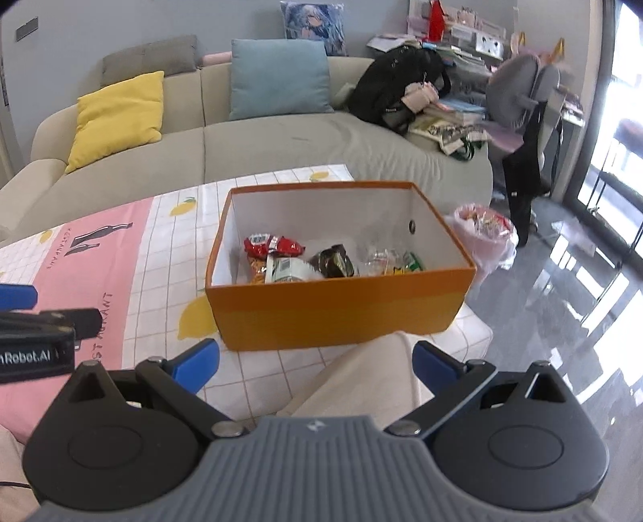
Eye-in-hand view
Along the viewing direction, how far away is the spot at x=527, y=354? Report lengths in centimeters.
78.0 cm
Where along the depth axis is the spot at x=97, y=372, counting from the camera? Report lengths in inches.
2.7 in
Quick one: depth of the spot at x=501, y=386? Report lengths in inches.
2.8 in
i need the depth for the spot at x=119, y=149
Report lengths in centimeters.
91.0 cm
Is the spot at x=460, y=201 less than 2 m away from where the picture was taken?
yes
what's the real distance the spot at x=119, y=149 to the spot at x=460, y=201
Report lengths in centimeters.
130.8 cm
